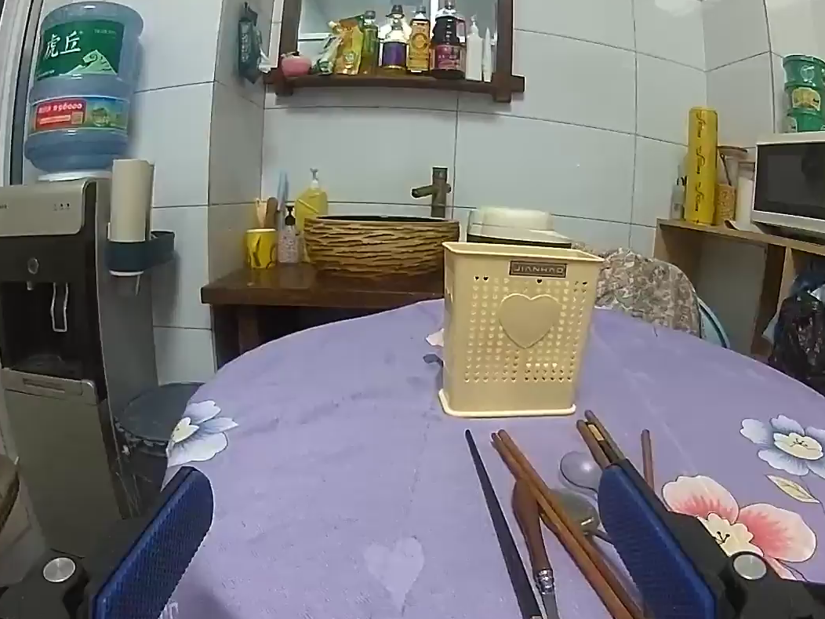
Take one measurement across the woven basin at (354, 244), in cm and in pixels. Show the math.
True size ≈ 13.2 cm
Opposite edges: (380, 276), (382, 216)
Size in pixels = √((382 - 380)² + (276 - 216)²) = 60 px
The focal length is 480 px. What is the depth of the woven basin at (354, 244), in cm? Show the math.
Distance from the camera = focal length · true size / size in pixels = 480 · 13.2 / 60 = 105.6 cm
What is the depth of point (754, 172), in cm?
101.1
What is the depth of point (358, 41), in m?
1.22
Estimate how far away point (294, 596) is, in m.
0.22
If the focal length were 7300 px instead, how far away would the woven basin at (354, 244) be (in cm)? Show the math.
Distance from the camera = focal length · true size / size in pixels = 7300 · 13.2 / 60 = 1606.0 cm
